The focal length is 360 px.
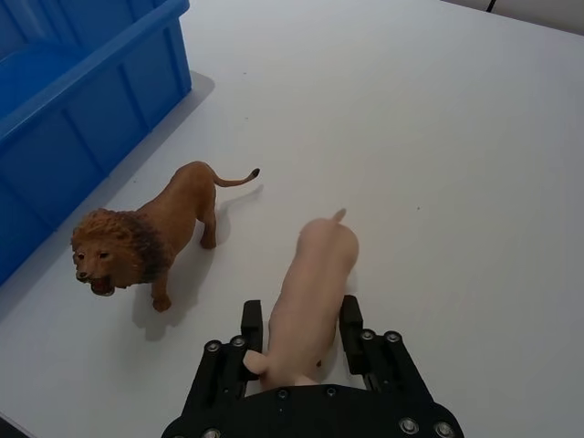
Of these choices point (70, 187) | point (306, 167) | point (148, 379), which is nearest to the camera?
point (148, 379)

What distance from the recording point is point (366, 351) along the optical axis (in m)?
0.139

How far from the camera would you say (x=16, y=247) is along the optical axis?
0.632 feet

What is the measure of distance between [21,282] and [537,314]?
0.279 metres

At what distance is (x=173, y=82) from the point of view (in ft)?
0.873

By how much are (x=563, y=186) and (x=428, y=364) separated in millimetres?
167

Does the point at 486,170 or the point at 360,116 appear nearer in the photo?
the point at 486,170

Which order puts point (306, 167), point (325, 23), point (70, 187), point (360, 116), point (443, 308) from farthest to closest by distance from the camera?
point (325, 23)
point (360, 116)
point (306, 167)
point (70, 187)
point (443, 308)

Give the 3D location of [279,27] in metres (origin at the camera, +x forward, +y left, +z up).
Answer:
(0.355, 0.010, 0.190)

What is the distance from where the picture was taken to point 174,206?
0.171 m

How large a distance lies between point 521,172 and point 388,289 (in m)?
0.141

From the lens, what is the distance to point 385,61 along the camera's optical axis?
0.326m

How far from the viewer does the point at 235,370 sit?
0.131m

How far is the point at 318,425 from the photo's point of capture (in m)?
0.099

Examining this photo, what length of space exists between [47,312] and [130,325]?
0.045 m

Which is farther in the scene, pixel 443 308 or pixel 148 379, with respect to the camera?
pixel 443 308

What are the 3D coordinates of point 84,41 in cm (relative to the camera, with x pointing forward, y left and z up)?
(30.6, 17.7, 15.3)

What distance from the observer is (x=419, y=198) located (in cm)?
23.5

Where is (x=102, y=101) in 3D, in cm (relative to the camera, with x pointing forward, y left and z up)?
(20.9, 10.9, 6.9)

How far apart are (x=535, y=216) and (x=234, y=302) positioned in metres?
0.195

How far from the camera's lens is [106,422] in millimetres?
157

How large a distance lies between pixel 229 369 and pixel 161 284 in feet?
0.217

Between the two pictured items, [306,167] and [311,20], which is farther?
[311,20]
